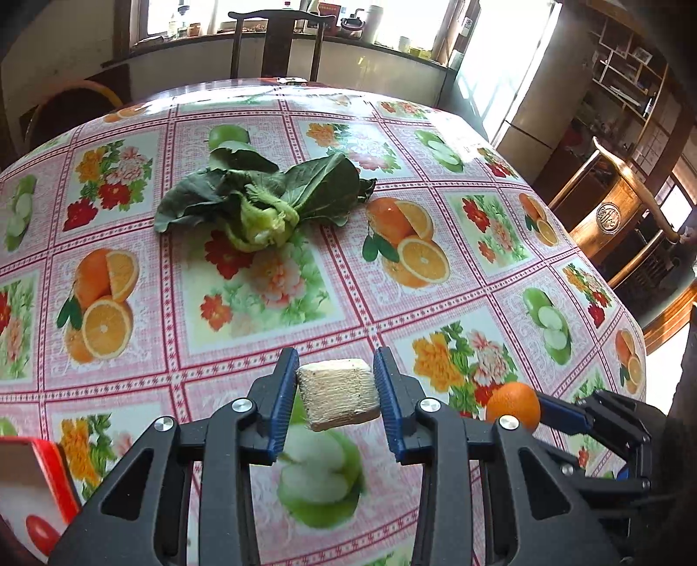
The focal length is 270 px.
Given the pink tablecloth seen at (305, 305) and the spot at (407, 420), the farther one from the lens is the pink tablecloth seen at (305, 305).
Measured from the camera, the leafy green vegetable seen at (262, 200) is eighteen centimetres away.
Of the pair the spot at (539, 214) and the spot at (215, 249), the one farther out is the spot at (539, 214).
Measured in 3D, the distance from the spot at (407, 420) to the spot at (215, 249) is sixteen centimetres.
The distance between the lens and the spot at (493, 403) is eleven centimetres.
